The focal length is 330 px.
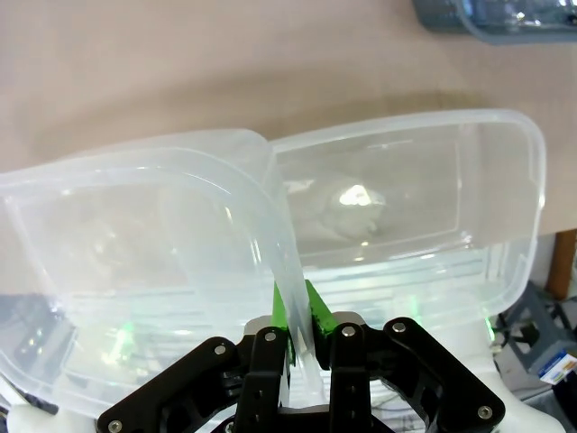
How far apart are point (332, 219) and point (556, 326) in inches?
60.83

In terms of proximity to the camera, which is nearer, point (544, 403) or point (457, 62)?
point (457, 62)

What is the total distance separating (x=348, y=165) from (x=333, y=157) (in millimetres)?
18

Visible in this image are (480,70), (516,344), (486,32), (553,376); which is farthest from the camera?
(516,344)

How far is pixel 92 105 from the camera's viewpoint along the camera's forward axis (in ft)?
1.03

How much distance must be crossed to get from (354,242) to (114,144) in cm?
30.1

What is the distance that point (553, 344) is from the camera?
1.06 meters

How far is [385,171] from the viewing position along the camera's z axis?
326 mm

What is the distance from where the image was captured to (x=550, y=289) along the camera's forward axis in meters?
1.33

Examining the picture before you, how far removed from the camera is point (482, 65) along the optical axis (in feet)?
0.85

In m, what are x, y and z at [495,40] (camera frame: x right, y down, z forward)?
(0.128, -0.113, 0.150)

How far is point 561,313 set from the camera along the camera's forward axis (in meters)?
1.25

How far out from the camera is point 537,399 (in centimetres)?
175.9

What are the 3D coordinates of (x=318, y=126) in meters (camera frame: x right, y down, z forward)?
(0.029, -0.094, 0.310)

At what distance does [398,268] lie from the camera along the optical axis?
1.253 feet

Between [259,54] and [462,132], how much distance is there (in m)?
0.22

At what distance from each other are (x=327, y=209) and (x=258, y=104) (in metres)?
0.13

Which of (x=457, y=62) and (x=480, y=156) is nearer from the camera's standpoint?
(x=457, y=62)

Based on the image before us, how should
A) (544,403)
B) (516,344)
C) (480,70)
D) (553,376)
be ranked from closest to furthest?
(480,70) → (553,376) → (516,344) → (544,403)

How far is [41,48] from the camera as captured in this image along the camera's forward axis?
10.95 inches

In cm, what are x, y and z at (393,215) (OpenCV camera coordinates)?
(11.5, -0.9, 34.9)

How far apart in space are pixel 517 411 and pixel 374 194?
38.8cm

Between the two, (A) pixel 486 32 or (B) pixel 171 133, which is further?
(B) pixel 171 133
